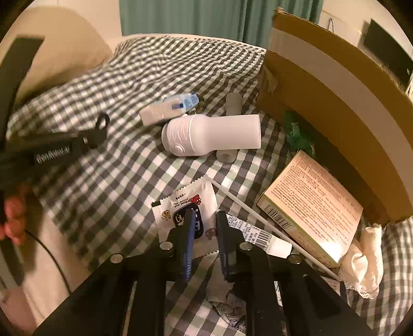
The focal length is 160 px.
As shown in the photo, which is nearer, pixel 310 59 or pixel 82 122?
pixel 310 59

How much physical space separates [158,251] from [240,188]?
0.106 meters

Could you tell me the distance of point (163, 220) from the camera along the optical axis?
0.133m

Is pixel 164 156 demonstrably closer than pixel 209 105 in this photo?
Yes

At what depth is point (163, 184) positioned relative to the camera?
0.517 ft

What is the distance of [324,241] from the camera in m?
0.100

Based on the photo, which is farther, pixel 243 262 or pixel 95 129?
pixel 95 129

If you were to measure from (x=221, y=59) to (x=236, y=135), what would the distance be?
30.5 cm

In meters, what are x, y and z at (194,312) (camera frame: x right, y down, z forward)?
(-0.009, 0.111, 0.089)

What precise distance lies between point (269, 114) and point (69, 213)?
0.925 feet

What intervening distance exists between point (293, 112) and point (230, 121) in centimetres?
8.5

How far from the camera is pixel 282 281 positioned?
0.059 metres

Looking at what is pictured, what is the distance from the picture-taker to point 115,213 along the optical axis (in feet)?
0.446

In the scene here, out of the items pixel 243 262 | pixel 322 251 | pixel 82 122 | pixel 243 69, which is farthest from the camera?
pixel 243 69

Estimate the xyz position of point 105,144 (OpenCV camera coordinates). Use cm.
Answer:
(-13.0, -3.1, 18.0)

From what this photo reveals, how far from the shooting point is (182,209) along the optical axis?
0.129 meters

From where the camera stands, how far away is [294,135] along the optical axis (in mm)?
144

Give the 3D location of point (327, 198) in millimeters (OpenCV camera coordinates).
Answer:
(113, 28, 119)

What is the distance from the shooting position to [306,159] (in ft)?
0.470

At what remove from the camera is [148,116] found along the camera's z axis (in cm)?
16.0

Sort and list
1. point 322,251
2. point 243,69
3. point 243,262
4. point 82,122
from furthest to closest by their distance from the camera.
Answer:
point 243,69, point 82,122, point 322,251, point 243,262

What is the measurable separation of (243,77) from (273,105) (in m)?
0.135
